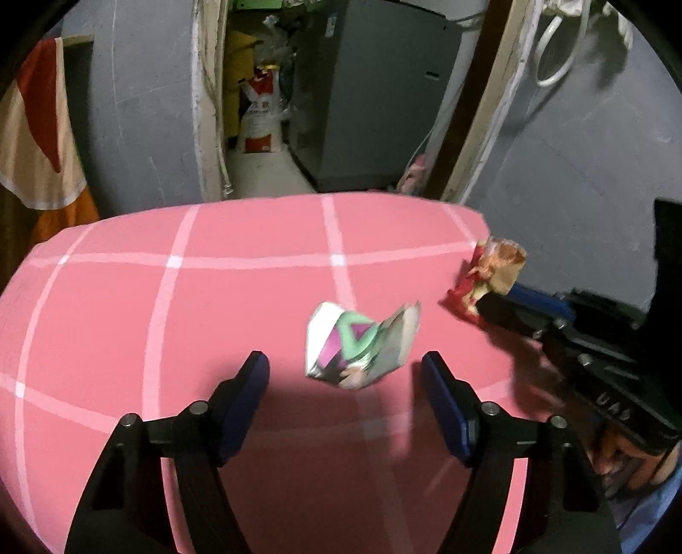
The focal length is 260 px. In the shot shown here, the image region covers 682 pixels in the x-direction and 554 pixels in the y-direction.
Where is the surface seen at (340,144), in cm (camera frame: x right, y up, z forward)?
(-0.8, 52.8, 86.8)

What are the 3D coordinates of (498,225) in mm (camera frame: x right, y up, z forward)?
(523, 206, 747)

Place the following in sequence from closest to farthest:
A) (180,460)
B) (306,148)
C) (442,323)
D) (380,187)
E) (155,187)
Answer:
1. (180,460)
2. (442,323)
3. (155,187)
4. (306,148)
5. (380,187)

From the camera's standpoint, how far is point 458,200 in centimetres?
77.6

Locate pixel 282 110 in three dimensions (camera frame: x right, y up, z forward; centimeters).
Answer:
(-31.8, 93.5, 112.8)

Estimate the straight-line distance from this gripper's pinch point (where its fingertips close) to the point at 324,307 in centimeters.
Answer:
2.6

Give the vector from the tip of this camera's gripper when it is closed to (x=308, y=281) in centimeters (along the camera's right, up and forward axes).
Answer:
(-1.9, 3.8, 1.9)

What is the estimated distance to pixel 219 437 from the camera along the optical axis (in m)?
0.06

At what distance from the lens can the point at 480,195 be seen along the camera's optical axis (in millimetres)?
765

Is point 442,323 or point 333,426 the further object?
point 442,323

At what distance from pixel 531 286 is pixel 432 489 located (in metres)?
0.80

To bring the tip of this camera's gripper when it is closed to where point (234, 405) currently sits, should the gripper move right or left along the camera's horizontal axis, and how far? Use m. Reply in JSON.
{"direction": "left", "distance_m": 0.035}

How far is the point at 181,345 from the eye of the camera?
11.1 cm

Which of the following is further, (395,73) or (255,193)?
(255,193)

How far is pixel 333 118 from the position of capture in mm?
769

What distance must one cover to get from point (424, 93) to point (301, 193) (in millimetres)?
666

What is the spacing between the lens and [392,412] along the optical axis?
11.0 centimetres

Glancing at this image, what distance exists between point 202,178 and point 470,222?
51.7cm

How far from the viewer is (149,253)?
0.14 metres

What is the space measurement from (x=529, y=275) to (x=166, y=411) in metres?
0.88

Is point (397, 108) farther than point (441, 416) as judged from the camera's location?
Yes

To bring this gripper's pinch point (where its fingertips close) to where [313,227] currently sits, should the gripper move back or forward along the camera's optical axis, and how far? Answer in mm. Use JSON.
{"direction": "forward", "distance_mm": 49}

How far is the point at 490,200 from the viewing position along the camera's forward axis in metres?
0.76

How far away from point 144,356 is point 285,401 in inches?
3.03

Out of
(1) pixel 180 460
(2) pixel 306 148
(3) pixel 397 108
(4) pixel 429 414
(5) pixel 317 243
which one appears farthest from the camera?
(2) pixel 306 148

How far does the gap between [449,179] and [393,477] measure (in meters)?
0.85

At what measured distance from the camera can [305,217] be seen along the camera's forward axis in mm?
185
